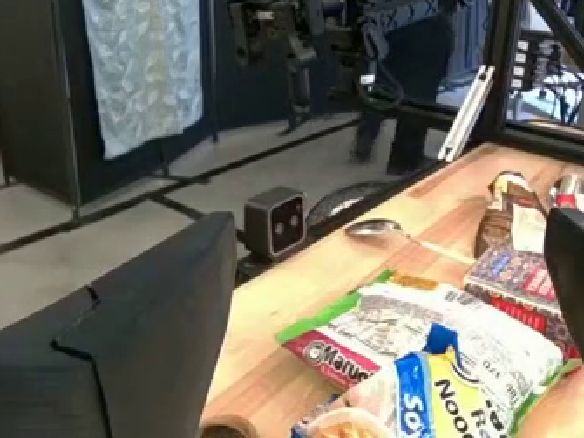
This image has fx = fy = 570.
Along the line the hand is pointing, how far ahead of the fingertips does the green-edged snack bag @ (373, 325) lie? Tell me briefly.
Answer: Estimated 19 cm.
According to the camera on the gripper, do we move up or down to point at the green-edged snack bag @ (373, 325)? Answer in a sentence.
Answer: Go down to aim at the green-edged snack bag @ (373, 325).
